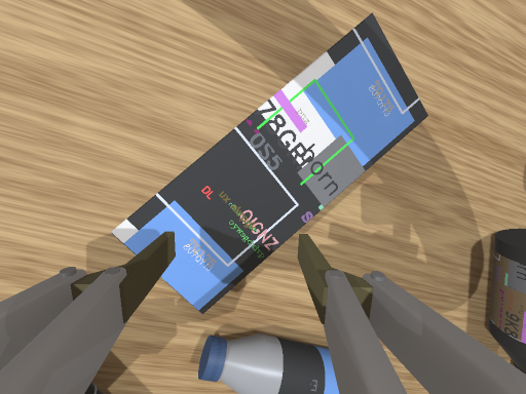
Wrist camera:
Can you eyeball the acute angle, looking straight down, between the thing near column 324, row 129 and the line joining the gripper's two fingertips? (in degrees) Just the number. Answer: 41
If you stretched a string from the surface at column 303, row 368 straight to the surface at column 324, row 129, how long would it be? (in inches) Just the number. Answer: 7
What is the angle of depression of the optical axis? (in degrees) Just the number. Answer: 75
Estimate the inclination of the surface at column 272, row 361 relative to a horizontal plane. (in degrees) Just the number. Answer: 52
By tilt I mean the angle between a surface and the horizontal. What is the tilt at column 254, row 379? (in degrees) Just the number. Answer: 27
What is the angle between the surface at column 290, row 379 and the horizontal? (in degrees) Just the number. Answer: 30
